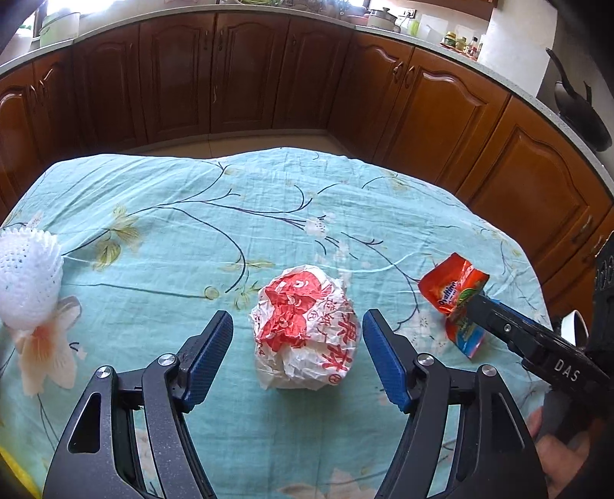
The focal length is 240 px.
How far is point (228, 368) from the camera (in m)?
0.125
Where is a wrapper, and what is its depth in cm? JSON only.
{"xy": [306, 324], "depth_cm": 10.4}
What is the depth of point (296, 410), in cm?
11.6
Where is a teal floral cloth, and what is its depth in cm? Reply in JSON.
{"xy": [165, 243], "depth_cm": 16.8}
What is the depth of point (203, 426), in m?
0.100
